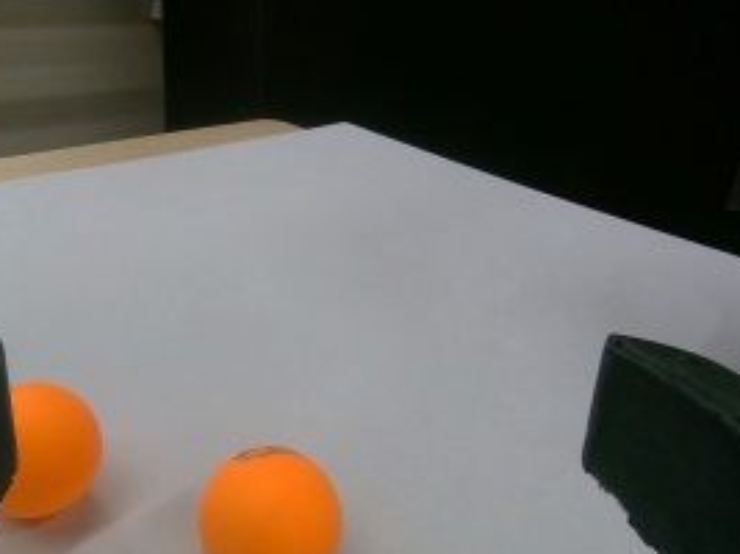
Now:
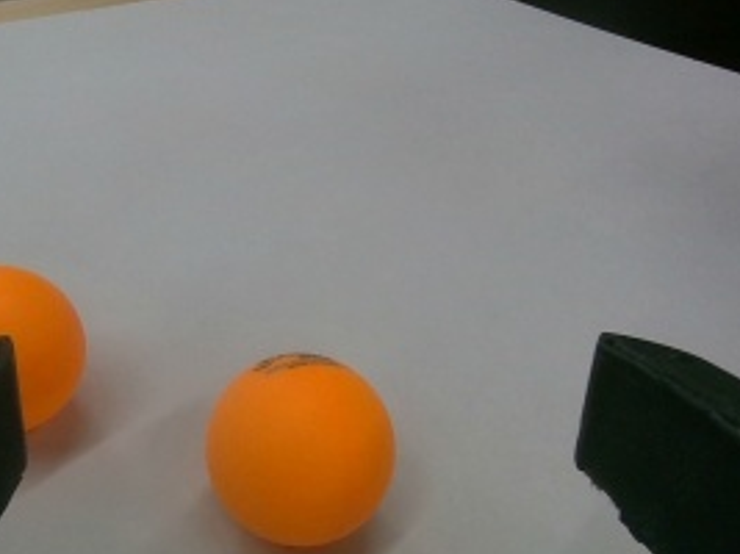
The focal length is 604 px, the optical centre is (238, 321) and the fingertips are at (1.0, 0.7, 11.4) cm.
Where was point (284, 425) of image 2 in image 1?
[258, 497]
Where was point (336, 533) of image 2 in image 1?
out of view
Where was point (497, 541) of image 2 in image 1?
out of view
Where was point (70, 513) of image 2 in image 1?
out of view
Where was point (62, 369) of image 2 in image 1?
[81, 465]
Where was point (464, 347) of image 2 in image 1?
[404, 443]
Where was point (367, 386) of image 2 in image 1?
[320, 470]
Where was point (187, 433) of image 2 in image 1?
[182, 515]
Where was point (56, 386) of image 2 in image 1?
[76, 478]
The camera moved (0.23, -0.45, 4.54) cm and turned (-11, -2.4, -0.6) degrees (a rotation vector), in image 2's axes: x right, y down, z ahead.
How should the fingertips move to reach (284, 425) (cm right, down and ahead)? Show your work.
Same point in image 1: (258, 497)
Lens distortion: small
Without the rotation = (258, 497) rotated by (11, 2.4, 0.6) degrees = (281, 377)
Disparity in y = 377 - 425 = -48 px
Pixels from centre = 377 - 321 = 56 px
Depth = (focal length · move down - pixels from centre · move ahead) / disparity = (604 · (-0.45) - 56 · 4.54) / (-48) = (-271.8 - 254.24) / (-48) = -526.04 / (-48) = 11.0 cm
Right of the camera = (x - centre x) · depth / focal length = (284 - 238) · 11.0 / 604 = 0.8 cm
Down from the camera = (y - centre y) · depth / focal length = (425 - 321) · 11.0 / 604 = 1.9 cm
Offset = (right, down, depth) - fingertips = (0.8, 1.9, 11.0) - (1.0, 0.7, 11.4) = (-0.2, 1.2, -0.4) cm
If I closed now, would that point be between the fingertips? yes
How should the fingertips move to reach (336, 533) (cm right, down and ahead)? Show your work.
Same point in image 1: out of view, so can't triangulate
Estimated depth ≈ 11.9 cm
Right of the camera = (x - centre x) · depth / focal length = (336 - 238) · 11.9 / 604 = 1.9 cm
Down from the camera = (y - centre y) · depth / focal length = (533 - 321) · 11.9 / 604 = 4.2 cm
Offset = (right, down, depth) - fingertips = (1.9, 4.2, 11.9) - (1.0, 0.7, 11.4) = (0.9, 3.5, 0.5) cm
If I closed now, would that point be between the fingertips? no
